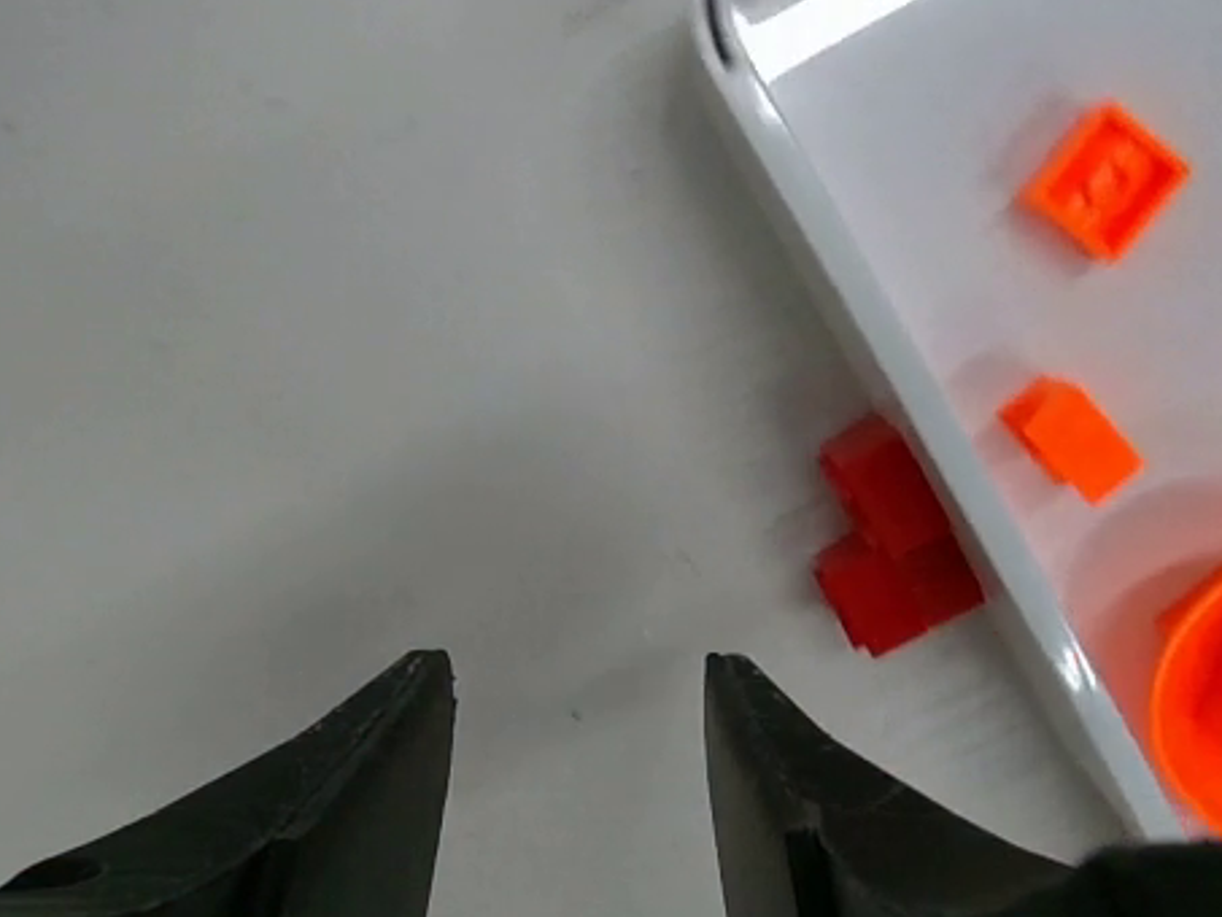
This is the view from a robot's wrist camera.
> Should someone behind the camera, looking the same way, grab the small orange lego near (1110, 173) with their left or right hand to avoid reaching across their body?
Right.
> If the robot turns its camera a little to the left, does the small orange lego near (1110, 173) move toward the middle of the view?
No.
